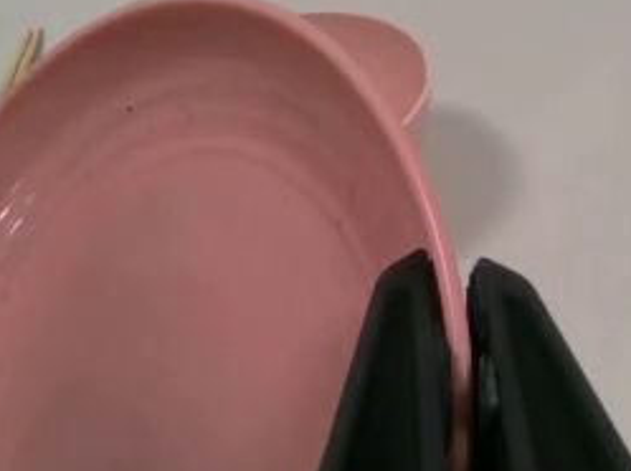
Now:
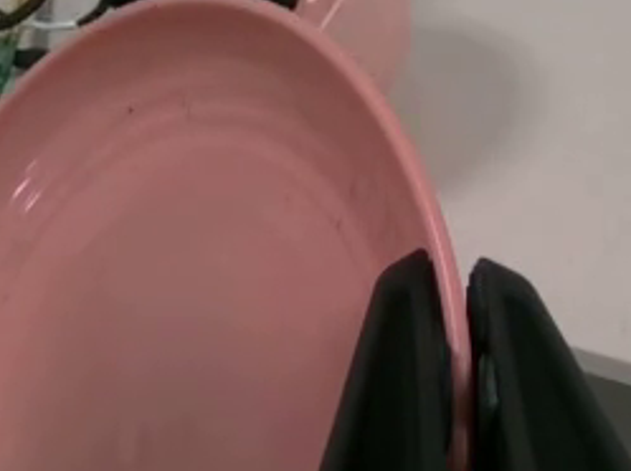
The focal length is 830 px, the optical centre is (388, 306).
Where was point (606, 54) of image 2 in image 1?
[560, 165]
